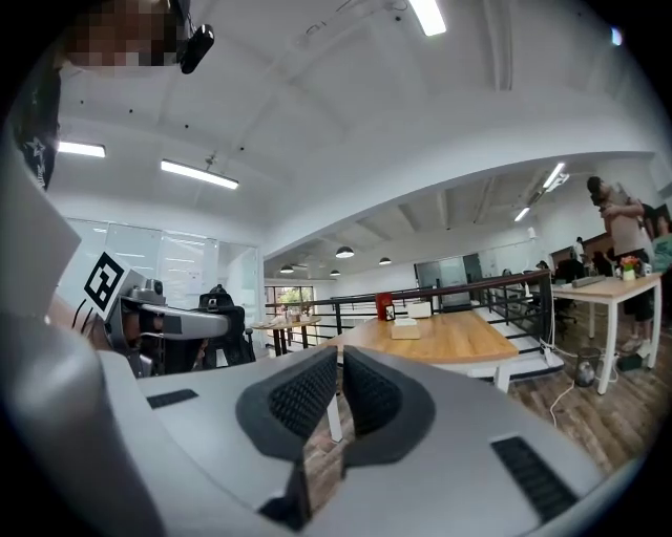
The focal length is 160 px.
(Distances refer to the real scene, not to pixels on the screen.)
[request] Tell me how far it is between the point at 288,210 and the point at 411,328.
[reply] 11.1 ft
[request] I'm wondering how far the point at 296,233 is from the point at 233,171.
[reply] 6.6 ft
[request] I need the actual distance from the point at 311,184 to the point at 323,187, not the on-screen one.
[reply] 1.3 ft
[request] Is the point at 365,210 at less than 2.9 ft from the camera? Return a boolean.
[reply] False
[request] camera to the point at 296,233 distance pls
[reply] 10.0 ft
